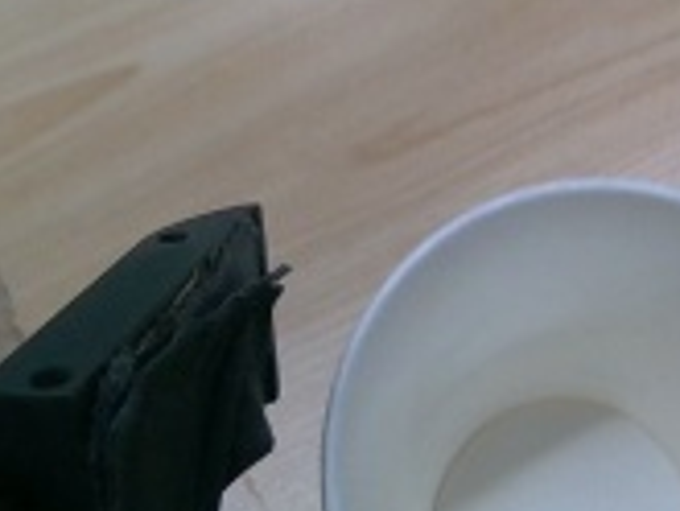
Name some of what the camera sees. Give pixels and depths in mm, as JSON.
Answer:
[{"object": "single cup", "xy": [612, 451], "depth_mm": 171}]

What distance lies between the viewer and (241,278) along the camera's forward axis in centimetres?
8.4

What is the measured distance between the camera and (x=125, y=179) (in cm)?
22.6

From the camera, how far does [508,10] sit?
0.766 feet

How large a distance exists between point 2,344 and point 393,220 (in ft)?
0.287

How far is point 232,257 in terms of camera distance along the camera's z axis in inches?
3.30

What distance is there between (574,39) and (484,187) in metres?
0.051

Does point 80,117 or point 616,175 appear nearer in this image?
point 616,175

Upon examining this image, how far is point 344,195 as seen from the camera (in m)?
0.216

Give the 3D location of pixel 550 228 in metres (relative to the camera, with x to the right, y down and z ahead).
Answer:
(0.030, -0.004, 0.125)

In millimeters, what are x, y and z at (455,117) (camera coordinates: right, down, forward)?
(29, -34, 221)

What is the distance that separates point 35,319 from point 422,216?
0.087 meters

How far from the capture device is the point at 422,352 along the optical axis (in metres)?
0.135

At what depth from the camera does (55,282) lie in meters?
0.217

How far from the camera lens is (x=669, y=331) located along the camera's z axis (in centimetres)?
13.8

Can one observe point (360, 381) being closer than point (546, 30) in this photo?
Yes

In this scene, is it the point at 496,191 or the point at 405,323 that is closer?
the point at 405,323

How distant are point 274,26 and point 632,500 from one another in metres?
0.149
